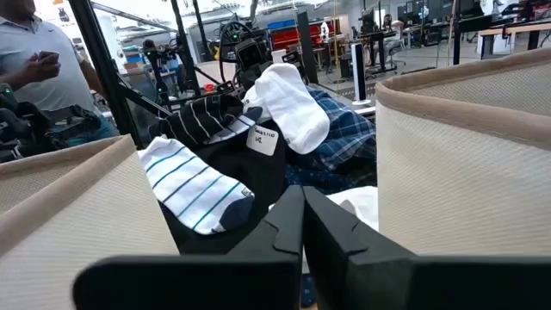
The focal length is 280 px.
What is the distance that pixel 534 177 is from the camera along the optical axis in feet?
0.274

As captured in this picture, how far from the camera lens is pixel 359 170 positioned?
44.1 centimetres

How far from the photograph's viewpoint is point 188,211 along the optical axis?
28.5 cm

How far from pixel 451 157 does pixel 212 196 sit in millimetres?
240

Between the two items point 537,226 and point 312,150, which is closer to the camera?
point 537,226

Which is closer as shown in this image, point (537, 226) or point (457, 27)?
point (537, 226)

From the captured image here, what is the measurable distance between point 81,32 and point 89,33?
2.0cm

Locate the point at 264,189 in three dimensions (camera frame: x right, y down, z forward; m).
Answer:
(-0.013, 0.042, 0.346)

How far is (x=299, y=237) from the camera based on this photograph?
6.7 centimetres

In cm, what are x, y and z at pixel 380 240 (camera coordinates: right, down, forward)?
(2.5, 2.0, 6.5)

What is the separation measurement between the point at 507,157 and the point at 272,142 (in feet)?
1.025

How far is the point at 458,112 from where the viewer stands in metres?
0.102

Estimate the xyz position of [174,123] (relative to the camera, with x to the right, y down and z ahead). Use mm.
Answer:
(-139, -43, 385)

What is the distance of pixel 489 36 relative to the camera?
10.387 feet

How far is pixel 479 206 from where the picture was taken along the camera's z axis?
106 mm

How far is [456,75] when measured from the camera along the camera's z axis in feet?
0.580

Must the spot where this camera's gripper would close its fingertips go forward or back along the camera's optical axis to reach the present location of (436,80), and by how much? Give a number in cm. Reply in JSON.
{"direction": "forward", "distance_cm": 6.7}

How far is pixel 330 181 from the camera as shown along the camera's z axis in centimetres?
42.4

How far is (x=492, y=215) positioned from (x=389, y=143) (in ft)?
0.211

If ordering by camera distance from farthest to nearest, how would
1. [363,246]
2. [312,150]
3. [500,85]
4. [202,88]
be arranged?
[202,88], [312,150], [500,85], [363,246]

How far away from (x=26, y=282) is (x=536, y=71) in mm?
282

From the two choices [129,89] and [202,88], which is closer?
[129,89]

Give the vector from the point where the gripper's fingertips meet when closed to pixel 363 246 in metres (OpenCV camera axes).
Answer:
(0.009, 0.002, -0.047)

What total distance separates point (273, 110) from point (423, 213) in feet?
0.982

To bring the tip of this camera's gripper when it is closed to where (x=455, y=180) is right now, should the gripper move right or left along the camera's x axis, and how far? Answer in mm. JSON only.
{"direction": "right", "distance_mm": 64}

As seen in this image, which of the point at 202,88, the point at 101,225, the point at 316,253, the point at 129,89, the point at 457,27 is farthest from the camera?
the point at 457,27

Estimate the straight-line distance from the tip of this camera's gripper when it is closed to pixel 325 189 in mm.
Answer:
318
